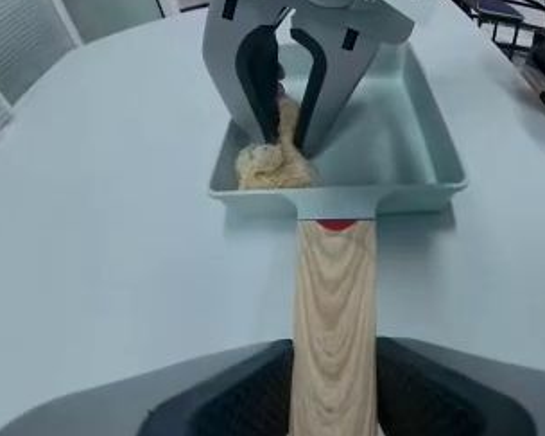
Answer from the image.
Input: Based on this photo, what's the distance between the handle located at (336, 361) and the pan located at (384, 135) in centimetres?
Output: About 18.1 cm.
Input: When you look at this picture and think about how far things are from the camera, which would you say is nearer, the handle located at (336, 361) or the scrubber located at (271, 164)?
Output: The handle.
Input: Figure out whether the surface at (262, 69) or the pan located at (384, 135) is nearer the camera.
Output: The surface at (262, 69).
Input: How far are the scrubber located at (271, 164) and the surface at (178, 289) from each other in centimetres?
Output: About 10.3 cm.
